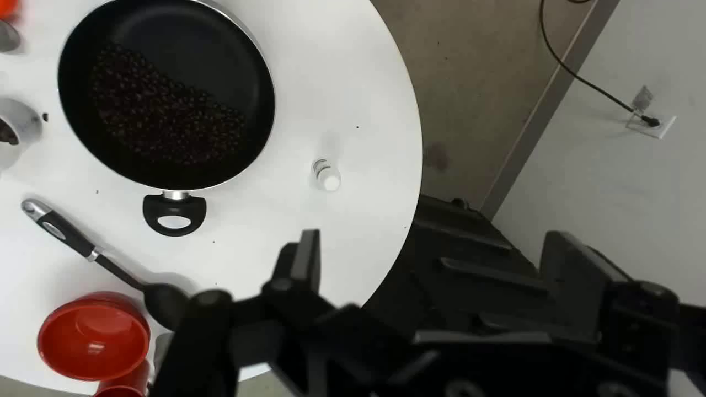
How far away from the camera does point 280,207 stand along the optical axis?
702 mm

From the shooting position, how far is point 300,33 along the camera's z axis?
1.922 ft

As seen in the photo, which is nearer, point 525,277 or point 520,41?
point 525,277

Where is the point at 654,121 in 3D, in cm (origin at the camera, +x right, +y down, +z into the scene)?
(94.9, -24.6, 127.3)

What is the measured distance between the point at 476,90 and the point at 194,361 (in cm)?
172.0

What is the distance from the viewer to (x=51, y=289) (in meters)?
0.666

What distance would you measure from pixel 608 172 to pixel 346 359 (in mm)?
1576

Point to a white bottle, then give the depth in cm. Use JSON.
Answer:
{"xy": [326, 176], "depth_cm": 62.6}

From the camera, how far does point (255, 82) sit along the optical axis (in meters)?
0.580

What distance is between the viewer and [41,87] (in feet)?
1.786

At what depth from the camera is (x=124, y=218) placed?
0.643 m

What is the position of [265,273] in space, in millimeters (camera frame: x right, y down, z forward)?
(-162, 138, 754)

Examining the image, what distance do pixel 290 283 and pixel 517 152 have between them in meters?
1.849

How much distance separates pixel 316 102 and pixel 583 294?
551 mm

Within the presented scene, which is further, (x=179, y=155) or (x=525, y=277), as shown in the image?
(x=525, y=277)

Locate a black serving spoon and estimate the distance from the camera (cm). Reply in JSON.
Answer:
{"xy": [118, 270], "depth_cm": 66.4}

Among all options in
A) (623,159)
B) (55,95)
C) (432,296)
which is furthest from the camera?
(623,159)

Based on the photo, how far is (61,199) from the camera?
23.91 inches

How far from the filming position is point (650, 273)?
120.3 cm
